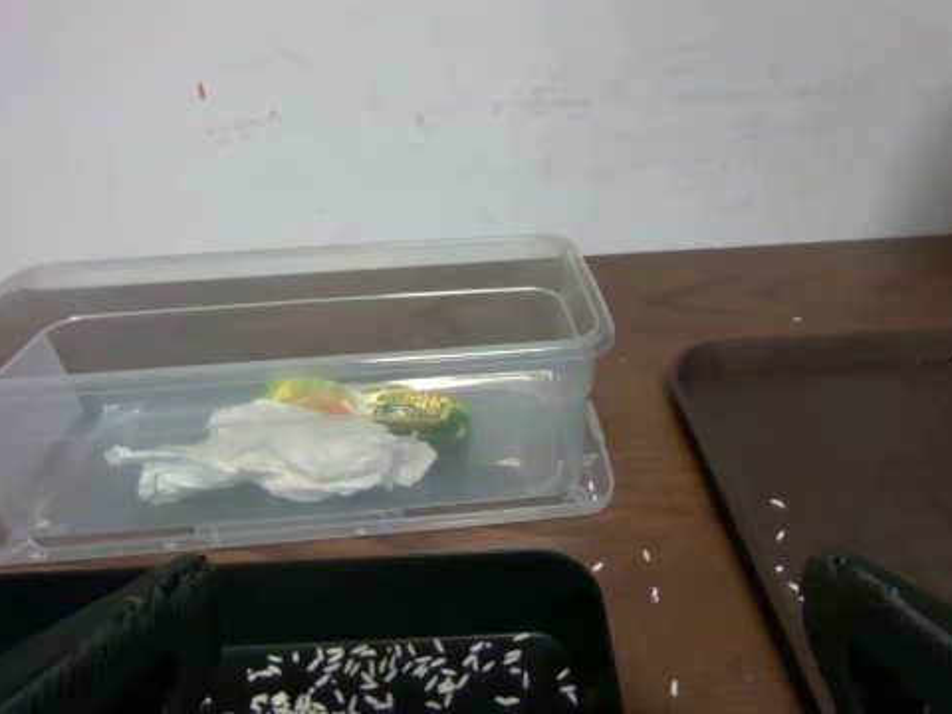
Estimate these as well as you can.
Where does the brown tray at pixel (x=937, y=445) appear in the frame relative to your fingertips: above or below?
above
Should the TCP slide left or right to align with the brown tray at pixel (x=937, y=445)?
right
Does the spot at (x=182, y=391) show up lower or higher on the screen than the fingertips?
higher
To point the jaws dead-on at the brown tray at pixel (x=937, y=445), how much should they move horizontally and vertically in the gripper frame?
0.244 metres to the right, 0.131 metres down
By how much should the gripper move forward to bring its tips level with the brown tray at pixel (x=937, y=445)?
~0.234 metres
